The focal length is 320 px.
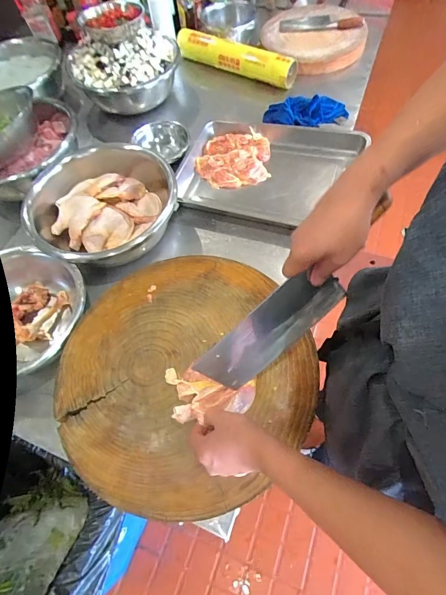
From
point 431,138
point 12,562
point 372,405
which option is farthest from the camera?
point 12,562

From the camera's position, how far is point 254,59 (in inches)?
42.82

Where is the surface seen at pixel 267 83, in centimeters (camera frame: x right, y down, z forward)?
(15.5, -74.0, 110.0)

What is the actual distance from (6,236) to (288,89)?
40.07 inches

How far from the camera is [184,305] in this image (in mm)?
632

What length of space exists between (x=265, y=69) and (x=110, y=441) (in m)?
1.193

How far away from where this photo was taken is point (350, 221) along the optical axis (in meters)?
0.343

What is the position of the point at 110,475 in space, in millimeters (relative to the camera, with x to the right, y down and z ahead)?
(-176, 278, 497)

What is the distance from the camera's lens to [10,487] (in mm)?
874

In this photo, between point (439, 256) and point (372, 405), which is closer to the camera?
point (439, 256)

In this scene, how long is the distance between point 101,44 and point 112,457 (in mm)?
1141

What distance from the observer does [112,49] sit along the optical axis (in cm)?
97.1

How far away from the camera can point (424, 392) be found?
22.1 cm

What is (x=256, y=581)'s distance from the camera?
3.623 feet

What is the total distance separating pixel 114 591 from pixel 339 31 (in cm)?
212.9

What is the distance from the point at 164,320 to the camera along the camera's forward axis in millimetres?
619

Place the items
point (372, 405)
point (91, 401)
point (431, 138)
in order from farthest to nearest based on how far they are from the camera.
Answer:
point (91, 401), point (372, 405), point (431, 138)

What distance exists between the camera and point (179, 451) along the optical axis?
507 millimetres

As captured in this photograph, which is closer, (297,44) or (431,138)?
(431,138)

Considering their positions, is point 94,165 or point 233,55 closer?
point 94,165

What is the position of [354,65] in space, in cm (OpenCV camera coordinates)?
(45.7, -80.6, 110.4)

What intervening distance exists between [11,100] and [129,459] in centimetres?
104.4

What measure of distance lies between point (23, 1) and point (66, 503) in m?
1.805
